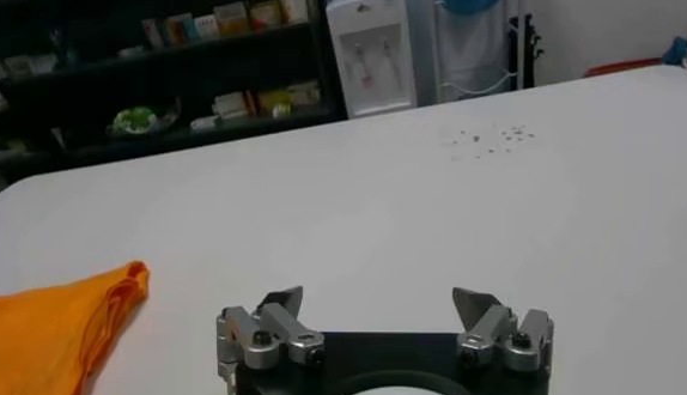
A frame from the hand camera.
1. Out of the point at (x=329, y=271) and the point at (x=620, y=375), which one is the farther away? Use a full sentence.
Of the two, the point at (x=329, y=271) and the point at (x=620, y=375), the farther is the point at (x=329, y=271).
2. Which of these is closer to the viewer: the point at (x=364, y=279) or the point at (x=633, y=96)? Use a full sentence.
Looking at the point at (x=364, y=279) and the point at (x=633, y=96), what sits nearer the lens is the point at (x=364, y=279).
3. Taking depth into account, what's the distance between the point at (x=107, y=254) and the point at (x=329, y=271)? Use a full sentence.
The distance from the point at (x=107, y=254) to the point at (x=329, y=271) is 11.7 inches.
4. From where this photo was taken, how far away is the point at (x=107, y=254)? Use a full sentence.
The z-distance from the camera to the point at (x=107, y=254) is 19.2 inches.
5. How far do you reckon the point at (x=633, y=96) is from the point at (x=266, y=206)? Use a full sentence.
The actual distance between the point at (x=633, y=96) and the point at (x=266, y=206) is close to 21.0 inches.
